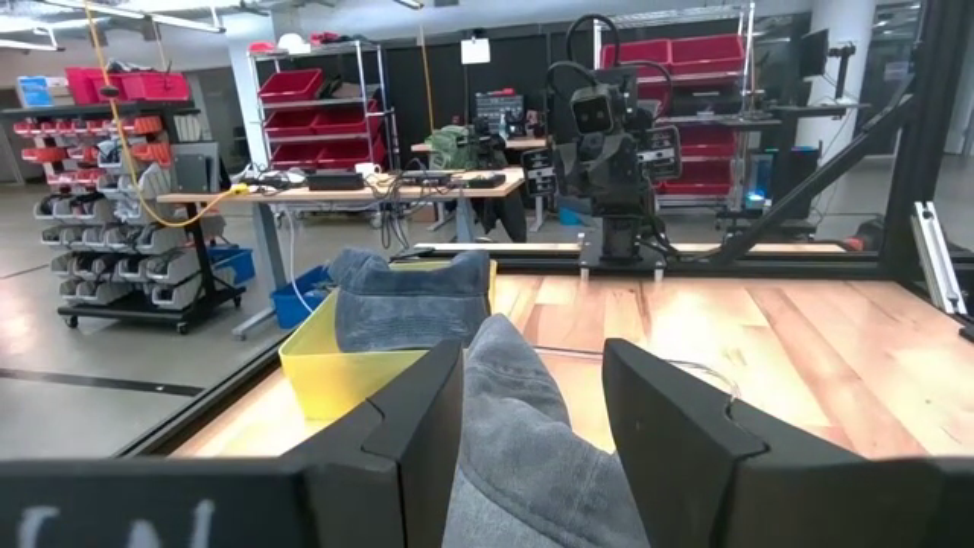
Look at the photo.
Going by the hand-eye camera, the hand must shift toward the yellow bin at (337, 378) down.
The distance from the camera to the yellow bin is 414 mm.
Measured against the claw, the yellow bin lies left.
